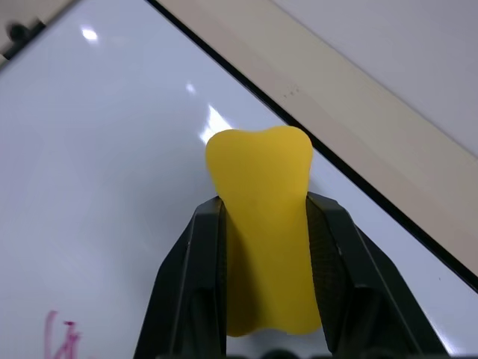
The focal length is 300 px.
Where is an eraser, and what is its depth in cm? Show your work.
Location: (261, 179)
Edges: (257, 130), (268, 328)
Apparent span = √((268 − 257)² + (328 − 130)²) = 198 px
True span ≈ 6.3 cm
Depth = focal length × true span / apparent span = 300 × 6.3 / 198 = 9.5 cm
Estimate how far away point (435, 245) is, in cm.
12.4
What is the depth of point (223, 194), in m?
0.095
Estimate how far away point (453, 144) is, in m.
0.138
